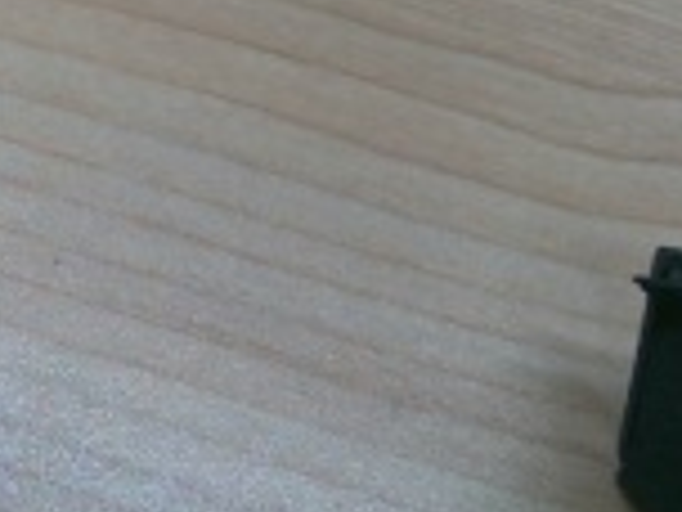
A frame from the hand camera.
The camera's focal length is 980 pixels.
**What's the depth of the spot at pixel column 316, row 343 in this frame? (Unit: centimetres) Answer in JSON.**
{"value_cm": 11.0}

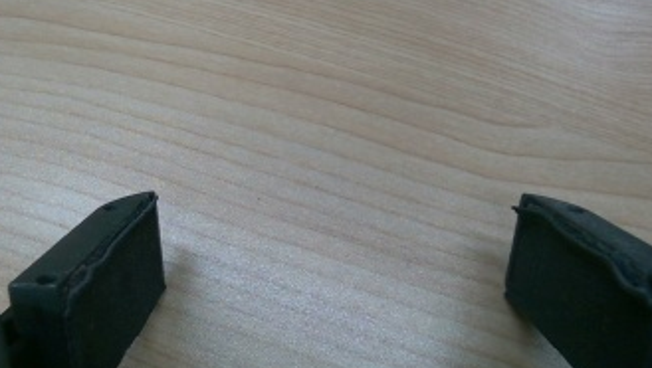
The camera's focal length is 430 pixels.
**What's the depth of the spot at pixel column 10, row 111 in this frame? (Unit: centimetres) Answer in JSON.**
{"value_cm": 12.0}

